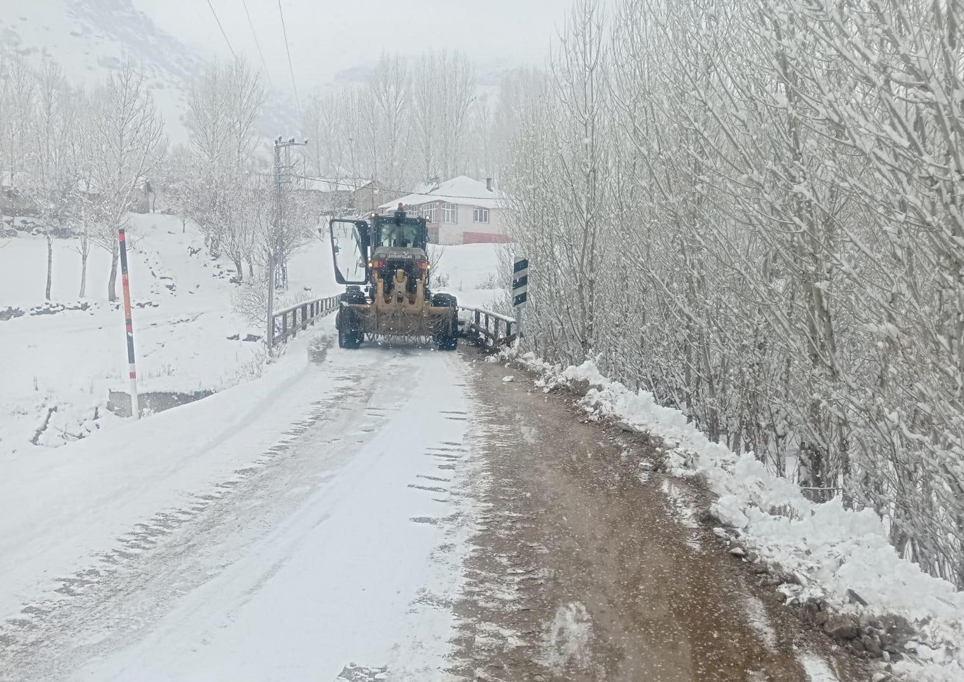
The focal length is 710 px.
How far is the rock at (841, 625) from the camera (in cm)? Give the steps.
Edge pixels: (823, 627), (857, 627)
Actual span ≈ 17.3 cm
Apparent span = 857 - 823 = 34 px
Depth = focal length * actual span / apparent span = 710 * 17.3 / 34 = 361.3 cm
